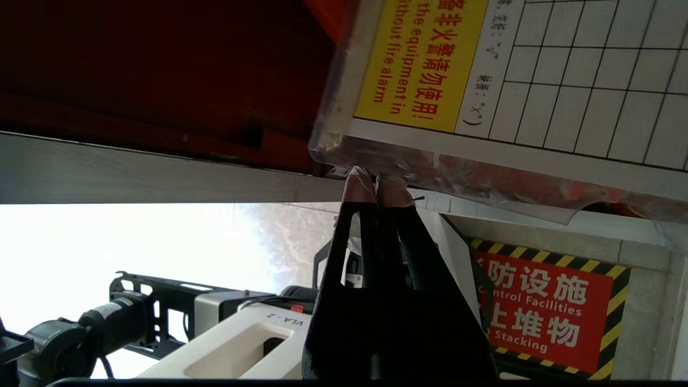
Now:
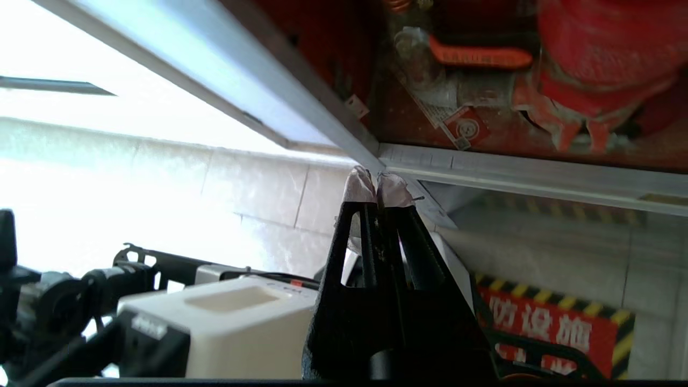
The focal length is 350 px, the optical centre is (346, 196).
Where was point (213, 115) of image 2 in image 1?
hidden
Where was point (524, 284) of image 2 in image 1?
[522, 246]
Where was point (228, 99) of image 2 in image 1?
hidden
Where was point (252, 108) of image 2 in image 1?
hidden
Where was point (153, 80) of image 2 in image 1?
hidden
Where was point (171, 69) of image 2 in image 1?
hidden
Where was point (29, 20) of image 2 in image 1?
out of view
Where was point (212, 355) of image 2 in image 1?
out of view
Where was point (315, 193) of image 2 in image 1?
hidden
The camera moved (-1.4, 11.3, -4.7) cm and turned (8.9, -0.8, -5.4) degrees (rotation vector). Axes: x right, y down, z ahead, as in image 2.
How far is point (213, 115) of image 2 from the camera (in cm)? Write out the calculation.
In image 1: hidden, so can't triangulate
Estimated depth ≈ 110.2 cm
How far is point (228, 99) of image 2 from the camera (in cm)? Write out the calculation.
In image 1: hidden, so can't triangulate
Estimated depth ≈ 104.6 cm
